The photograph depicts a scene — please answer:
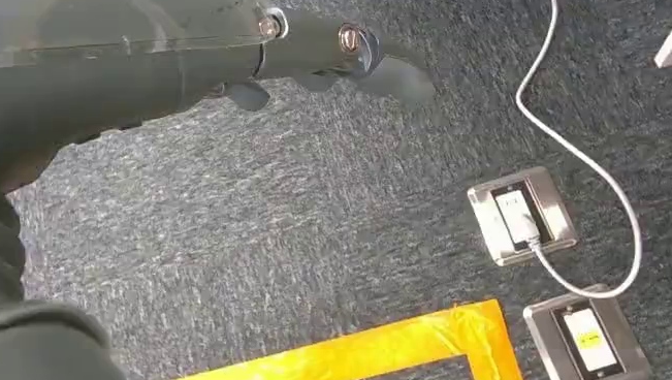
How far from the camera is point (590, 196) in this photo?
0.583m

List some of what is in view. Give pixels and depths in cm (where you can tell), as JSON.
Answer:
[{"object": "white cable", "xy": [589, 162]}, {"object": "dark grey carpet", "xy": [304, 219], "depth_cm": 64.2}]

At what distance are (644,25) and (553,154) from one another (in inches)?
9.04

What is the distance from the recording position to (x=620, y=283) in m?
0.556

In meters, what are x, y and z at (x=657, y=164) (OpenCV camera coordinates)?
(0.410, -0.033, 0.578)

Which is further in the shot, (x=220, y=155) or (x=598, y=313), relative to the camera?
(x=220, y=155)

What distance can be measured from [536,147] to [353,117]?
0.256 meters

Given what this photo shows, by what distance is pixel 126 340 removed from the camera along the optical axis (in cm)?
65.2

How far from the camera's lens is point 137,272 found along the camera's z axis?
67.1cm

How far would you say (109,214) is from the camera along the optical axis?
0.699 meters

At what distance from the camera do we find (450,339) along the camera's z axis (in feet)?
1.886

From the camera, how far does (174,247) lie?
0.669 metres

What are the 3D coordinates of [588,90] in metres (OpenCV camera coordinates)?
(0.347, -0.137, 0.614)

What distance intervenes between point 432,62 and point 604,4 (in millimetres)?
256

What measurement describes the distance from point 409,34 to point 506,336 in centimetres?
44.7

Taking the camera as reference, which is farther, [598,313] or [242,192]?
[242,192]

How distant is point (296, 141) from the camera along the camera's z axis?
26.39 inches
